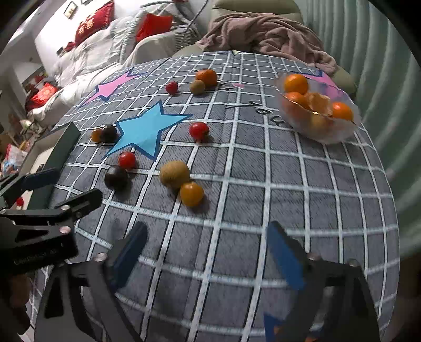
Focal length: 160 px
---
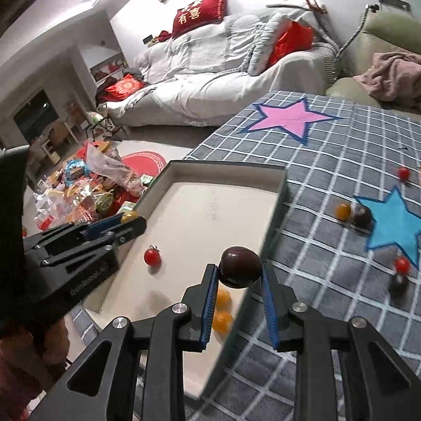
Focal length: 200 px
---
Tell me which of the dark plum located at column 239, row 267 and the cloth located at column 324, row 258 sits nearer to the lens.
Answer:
The dark plum
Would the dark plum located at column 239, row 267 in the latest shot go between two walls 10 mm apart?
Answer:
No
